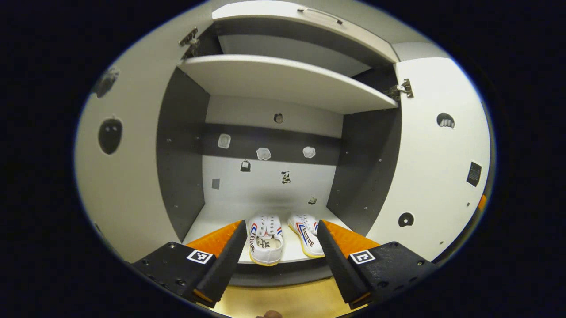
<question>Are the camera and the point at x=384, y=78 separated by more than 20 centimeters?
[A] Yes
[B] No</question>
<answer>[A] Yes</answer>
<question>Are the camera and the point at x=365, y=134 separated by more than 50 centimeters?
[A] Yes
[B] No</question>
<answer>[B] No</answer>
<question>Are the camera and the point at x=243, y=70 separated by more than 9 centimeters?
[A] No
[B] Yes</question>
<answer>[B] Yes</answer>
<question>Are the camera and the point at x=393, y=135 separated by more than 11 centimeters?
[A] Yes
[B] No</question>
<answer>[A] Yes</answer>
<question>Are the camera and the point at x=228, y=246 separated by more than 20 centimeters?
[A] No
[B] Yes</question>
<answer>[A] No</answer>
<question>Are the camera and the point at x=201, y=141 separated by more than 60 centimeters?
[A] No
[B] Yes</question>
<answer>[A] No</answer>
